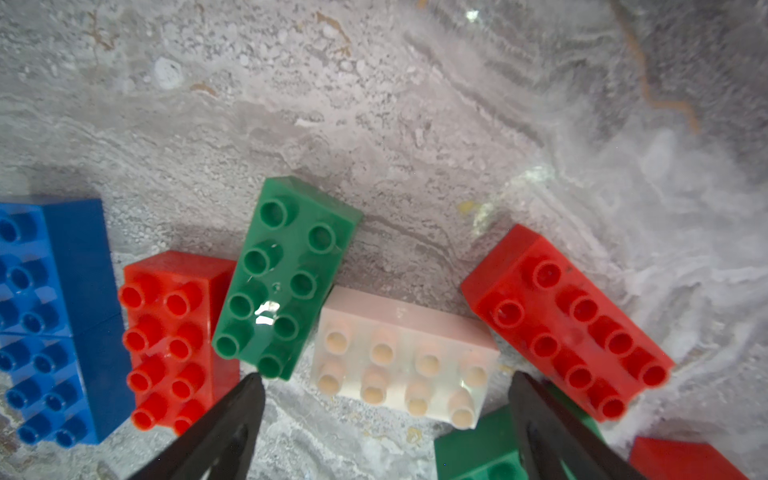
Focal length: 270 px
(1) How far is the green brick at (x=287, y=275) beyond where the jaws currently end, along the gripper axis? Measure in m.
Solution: 0.013 meters.
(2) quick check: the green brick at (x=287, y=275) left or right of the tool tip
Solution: For the green brick at (x=287, y=275), it's left.
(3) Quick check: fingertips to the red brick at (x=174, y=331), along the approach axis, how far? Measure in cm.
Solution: Around 1.1 centimeters to go.
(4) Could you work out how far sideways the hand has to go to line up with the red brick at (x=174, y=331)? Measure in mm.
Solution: 78 millimeters to the left, more or less.
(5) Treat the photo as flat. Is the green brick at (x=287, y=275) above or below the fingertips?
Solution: The green brick at (x=287, y=275) appears above the fingertips in the photo.
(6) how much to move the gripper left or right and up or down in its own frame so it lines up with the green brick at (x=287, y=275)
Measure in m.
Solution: To line the gripper up with the green brick at (x=287, y=275) in its own frame, it should move 0.033 meters to the left and 0.036 meters up.
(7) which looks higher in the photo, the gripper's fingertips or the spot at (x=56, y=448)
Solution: In the photo, the gripper's fingertips appear higher than the spot at (x=56, y=448).
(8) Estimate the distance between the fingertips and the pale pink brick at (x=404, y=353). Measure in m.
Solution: The pale pink brick at (x=404, y=353) is 0.013 meters away.
